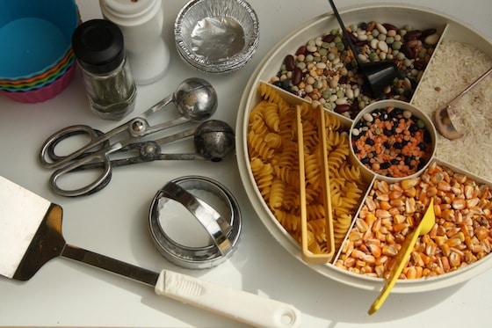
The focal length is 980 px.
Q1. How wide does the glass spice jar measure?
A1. About 4.4cm.

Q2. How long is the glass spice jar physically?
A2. About 9.5cm.

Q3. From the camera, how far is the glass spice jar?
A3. About 89.4cm.

